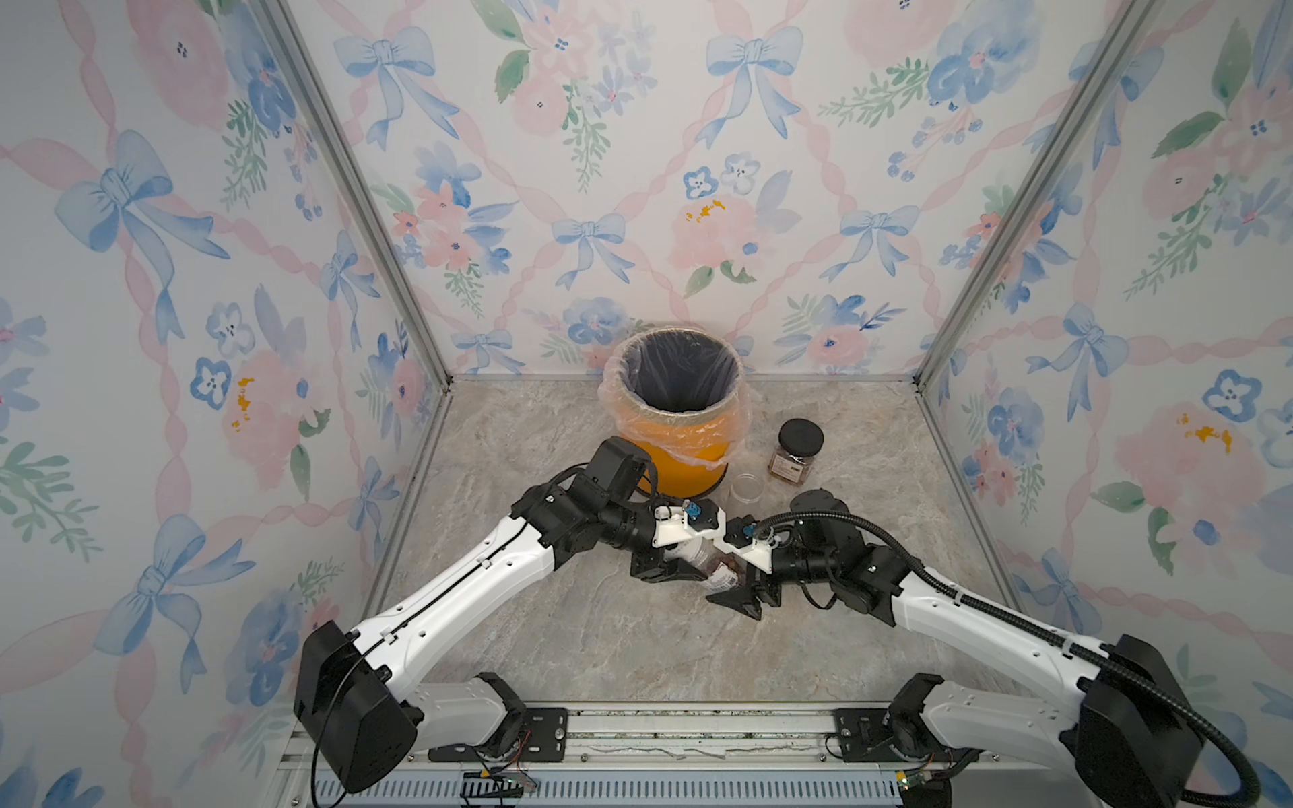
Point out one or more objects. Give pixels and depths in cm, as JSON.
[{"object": "labelled flower tea jar", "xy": [801, 437], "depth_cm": 99.2}, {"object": "clear plastic bin liner", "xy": [659, 386], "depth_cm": 102.9}, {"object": "aluminium base rail", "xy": [806, 753], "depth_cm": 74.7}]
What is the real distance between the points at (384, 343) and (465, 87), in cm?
50.1
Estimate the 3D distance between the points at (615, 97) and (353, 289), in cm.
57.3
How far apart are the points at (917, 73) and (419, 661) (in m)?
1.03
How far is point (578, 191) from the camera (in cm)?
92.0
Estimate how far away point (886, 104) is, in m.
0.81
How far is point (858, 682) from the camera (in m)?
0.81
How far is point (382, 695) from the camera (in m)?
0.39
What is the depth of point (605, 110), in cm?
82.3
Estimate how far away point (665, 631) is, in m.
0.86
